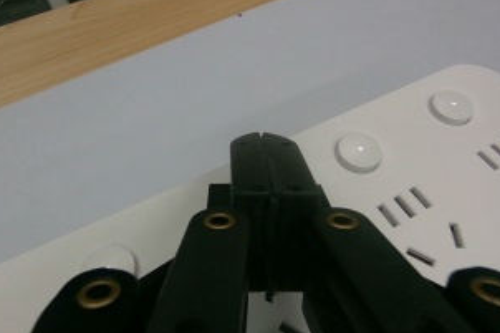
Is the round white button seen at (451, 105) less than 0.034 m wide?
Yes

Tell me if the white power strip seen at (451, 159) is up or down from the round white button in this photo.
Down

